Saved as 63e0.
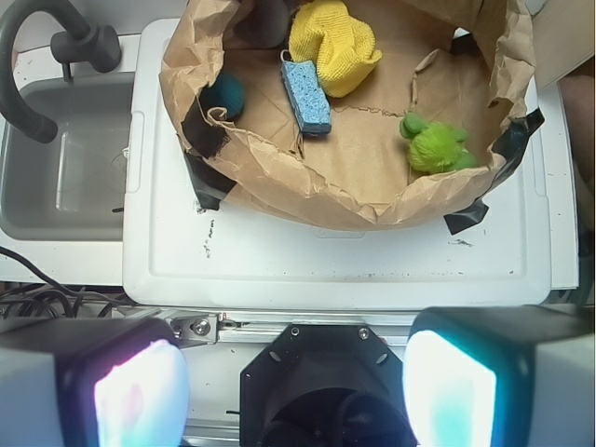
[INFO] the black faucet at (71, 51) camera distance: 29 centimeters
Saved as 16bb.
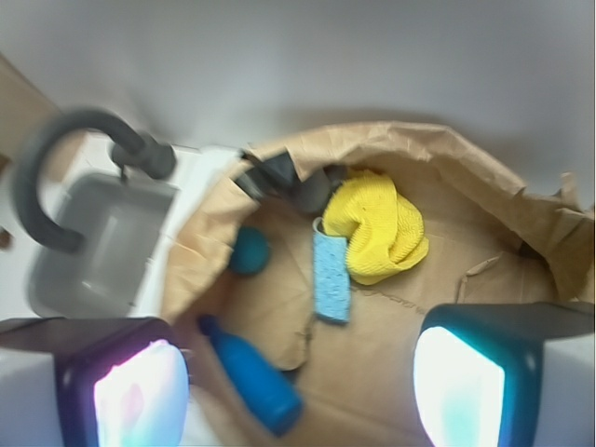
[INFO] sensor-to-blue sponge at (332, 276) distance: 24 centimeters
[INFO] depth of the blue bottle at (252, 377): 21 centimeters
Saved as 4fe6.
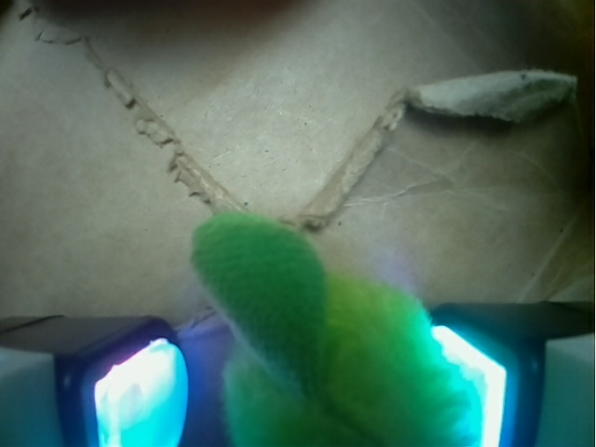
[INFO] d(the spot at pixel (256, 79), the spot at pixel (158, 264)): 4 centimeters
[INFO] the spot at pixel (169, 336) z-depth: 6 centimeters
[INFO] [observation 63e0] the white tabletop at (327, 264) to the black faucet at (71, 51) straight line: 34 centimeters
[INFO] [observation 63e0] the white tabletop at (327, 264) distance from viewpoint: 29 centimeters
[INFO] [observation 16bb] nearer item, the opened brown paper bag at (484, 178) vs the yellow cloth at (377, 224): the opened brown paper bag
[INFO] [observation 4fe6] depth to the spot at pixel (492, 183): 6 centimeters
